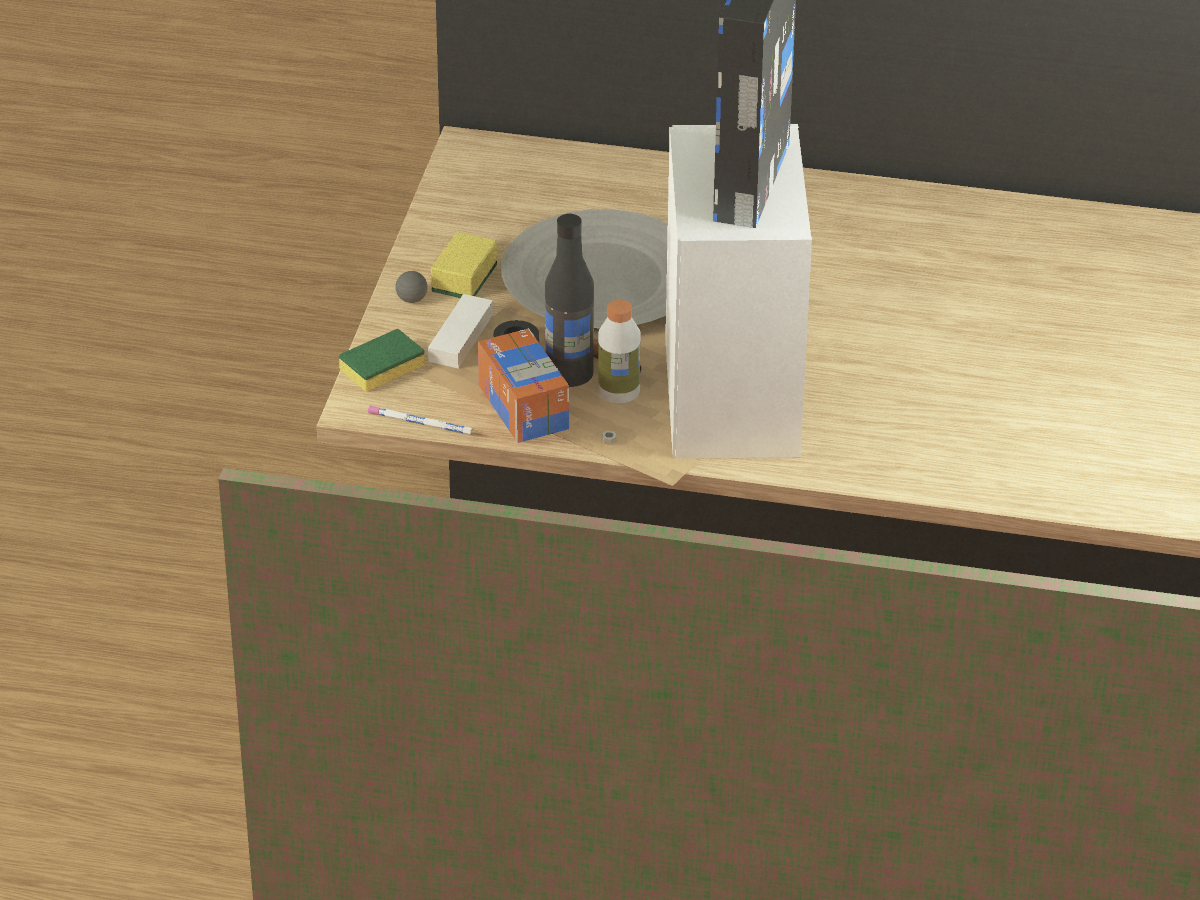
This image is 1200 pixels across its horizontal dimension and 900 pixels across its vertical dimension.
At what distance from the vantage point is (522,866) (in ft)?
13.789

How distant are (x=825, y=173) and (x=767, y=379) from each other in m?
0.631

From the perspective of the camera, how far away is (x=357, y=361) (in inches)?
171.69

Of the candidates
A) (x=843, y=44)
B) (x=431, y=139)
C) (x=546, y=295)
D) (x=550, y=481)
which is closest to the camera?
(x=546, y=295)

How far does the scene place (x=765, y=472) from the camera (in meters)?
4.233

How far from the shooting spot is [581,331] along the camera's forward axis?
4.312 metres

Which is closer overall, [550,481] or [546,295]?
[546,295]

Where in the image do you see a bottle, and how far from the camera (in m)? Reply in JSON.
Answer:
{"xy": [619, 354], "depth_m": 4.289}

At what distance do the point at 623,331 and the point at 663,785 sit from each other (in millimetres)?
574

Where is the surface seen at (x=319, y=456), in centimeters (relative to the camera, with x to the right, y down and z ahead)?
(-43.4, 1.0, 542.7)

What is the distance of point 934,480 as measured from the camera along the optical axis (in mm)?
4223

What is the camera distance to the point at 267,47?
20.807 ft

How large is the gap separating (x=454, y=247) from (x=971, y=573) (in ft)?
3.347

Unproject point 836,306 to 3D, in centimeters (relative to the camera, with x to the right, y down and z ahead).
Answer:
(30.3, -18.4, 449.6)

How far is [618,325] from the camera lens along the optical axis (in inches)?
168.30

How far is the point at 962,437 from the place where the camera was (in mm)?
4288

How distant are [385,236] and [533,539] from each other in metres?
2.080

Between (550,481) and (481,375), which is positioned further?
(550,481)
